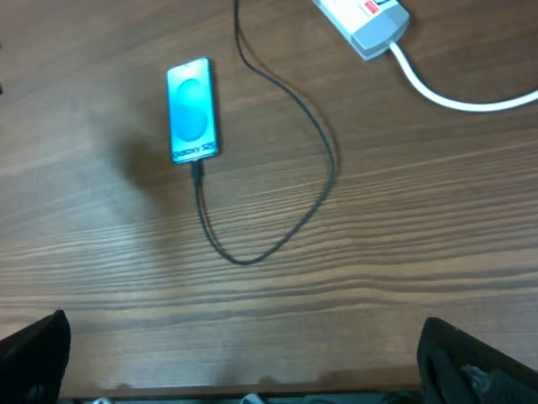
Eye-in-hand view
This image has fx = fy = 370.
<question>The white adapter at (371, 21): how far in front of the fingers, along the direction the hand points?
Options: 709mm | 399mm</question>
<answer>399mm</answer>
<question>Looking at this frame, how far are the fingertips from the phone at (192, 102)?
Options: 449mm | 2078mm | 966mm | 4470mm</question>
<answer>449mm</answer>
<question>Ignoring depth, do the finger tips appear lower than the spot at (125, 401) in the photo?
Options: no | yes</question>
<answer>no</answer>
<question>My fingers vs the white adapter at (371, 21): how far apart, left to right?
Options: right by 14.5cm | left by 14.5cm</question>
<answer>right by 14.5cm</answer>
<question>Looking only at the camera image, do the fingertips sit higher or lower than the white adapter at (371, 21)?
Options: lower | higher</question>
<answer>lower</answer>
